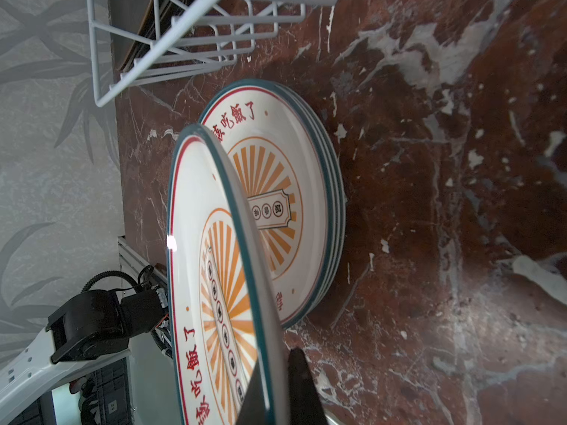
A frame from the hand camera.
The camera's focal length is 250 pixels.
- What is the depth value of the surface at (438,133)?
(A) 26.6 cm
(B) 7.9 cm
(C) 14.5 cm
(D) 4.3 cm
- C
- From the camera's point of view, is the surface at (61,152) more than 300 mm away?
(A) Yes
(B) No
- A
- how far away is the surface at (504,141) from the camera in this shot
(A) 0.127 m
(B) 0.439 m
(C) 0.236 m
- A
